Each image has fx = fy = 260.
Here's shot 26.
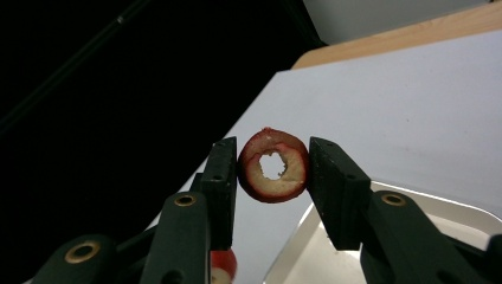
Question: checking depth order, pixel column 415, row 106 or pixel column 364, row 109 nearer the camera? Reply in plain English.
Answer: Depth-wise, of pixel column 415, row 106 and pixel column 364, row 109, the nearer is pixel column 415, row 106.

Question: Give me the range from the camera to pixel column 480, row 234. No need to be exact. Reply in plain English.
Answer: The estimated depth of pixel column 480, row 234 from the camera is 17cm.

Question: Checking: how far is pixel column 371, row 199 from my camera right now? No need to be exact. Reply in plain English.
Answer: Relative to the camera, pixel column 371, row 199 sits at a depth of 7cm.

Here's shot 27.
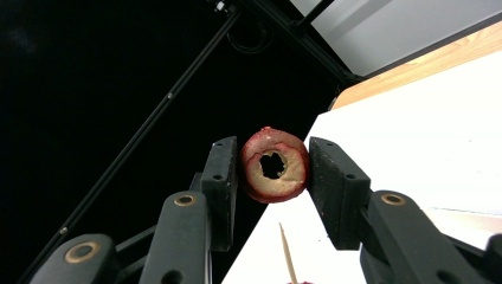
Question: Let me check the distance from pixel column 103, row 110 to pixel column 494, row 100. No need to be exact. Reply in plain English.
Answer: Pixel column 494, row 100 lies at a distance from pixel column 103, row 110 of about 130cm.

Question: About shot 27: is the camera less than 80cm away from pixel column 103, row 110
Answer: no

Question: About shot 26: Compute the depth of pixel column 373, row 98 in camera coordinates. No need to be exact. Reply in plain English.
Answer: The estimated depth of pixel column 373, row 98 from the camera is 34cm.

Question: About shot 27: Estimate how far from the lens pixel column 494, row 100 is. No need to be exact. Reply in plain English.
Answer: Measured from the camera, pixel column 494, row 100 is 27cm away.

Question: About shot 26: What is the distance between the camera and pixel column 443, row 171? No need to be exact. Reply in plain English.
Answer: Pixel column 443, row 171 is at a depth of 22cm.

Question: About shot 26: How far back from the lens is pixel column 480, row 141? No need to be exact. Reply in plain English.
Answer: Judging by eye, pixel column 480, row 141 is 21cm from the camera.

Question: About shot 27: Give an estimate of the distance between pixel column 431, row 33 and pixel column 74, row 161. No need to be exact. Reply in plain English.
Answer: From pixel column 431, row 33 to pixel column 74, row 161 it is 184cm.

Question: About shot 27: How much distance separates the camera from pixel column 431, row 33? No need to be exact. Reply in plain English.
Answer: The depth of pixel column 431, row 33 is 133cm.

